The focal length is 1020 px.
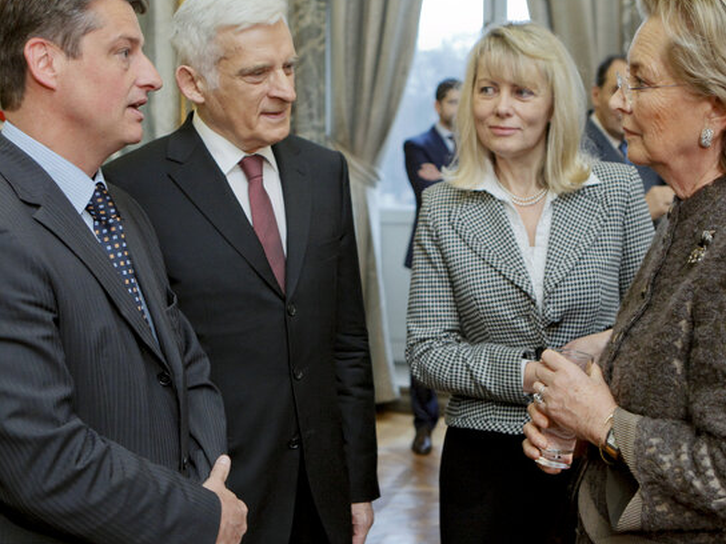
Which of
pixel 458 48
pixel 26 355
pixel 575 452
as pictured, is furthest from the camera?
pixel 458 48

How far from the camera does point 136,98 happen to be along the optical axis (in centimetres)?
180

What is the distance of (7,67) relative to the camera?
1718 millimetres

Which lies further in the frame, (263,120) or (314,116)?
(314,116)

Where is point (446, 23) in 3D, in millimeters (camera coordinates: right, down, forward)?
(578, -1723, 7113)

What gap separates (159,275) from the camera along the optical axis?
6.30 ft

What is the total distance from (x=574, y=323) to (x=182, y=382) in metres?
1.00

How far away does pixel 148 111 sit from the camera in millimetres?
6800

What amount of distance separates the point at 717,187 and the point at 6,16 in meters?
1.19

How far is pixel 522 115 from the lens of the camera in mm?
2443

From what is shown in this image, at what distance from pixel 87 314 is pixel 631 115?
0.94 m

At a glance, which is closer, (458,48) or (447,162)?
(447,162)

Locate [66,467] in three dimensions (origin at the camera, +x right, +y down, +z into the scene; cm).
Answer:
(-43, 28, 149)

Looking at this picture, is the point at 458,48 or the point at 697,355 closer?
the point at 697,355

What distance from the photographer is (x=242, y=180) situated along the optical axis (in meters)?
2.34

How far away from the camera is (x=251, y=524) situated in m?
2.19

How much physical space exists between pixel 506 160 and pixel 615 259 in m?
0.36

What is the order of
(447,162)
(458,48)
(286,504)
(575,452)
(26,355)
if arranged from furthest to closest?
1. (458,48)
2. (447,162)
3. (286,504)
4. (575,452)
5. (26,355)

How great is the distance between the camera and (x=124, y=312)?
1652mm

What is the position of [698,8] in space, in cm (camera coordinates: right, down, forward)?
(52, -40, 157)

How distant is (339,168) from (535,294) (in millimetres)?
559

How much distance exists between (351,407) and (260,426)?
0.97ft

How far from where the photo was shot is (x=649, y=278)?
5.53ft
